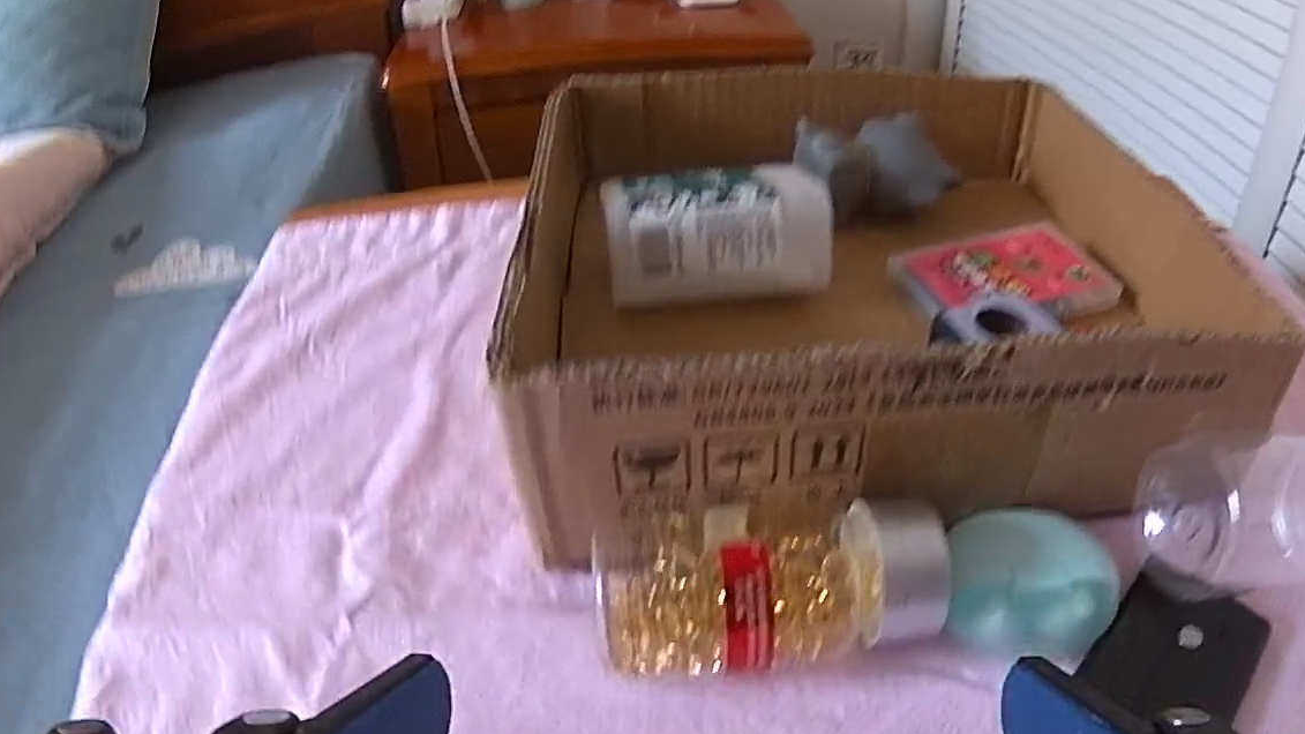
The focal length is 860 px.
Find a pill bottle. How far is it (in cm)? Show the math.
Location: (749, 601)
Edges: (599, 599), (949, 576)
Span in pixels = √((949 − 599)² + (599 − 576)²) = 351 px
Actual span ≈ 9.3 cm
Distance from the camera = focal length × actual span / span in pixels = 860 × 9.3 / 351 = 22.8 cm
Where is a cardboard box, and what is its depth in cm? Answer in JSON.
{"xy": [899, 411], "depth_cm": 22.6}
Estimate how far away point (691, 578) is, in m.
0.216
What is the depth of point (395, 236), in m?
0.409
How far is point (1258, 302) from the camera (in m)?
0.249
